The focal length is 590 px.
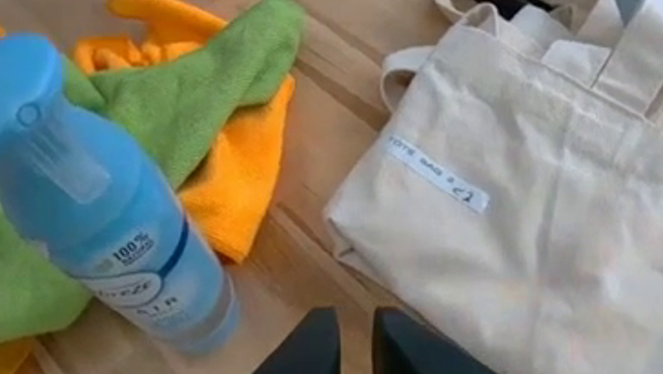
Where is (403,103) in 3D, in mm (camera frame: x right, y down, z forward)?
(45, -52, 380)

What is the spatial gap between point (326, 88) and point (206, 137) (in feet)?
0.40

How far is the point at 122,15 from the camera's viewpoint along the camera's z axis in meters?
0.47

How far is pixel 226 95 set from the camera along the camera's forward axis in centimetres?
37.6

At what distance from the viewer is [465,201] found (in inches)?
14.11

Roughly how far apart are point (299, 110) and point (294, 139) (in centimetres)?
2.6

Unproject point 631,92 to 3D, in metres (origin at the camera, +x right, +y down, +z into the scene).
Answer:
(0.177, -0.055, 0.361)

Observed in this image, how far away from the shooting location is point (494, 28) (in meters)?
0.39

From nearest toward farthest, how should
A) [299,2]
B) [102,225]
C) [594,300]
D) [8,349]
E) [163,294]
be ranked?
1. [102,225]
2. [163,294]
3. [594,300]
4. [8,349]
5. [299,2]

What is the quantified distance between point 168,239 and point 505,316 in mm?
194

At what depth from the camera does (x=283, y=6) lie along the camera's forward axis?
16.55 inches

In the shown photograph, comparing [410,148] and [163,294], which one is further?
[410,148]

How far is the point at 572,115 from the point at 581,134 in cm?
1.2

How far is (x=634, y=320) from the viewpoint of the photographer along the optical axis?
31.7cm

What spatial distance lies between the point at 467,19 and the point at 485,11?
0.01 m

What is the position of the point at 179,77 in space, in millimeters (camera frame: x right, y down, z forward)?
(-101, -72, 393)

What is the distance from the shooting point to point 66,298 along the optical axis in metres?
0.34

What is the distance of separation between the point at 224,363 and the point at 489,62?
249 mm

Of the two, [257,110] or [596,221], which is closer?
[596,221]

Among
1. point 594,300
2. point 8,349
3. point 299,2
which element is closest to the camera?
point 594,300

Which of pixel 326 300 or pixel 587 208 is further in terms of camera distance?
pixel 326 300

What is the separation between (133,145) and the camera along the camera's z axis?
223 millimetres

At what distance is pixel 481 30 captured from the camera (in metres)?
0.39
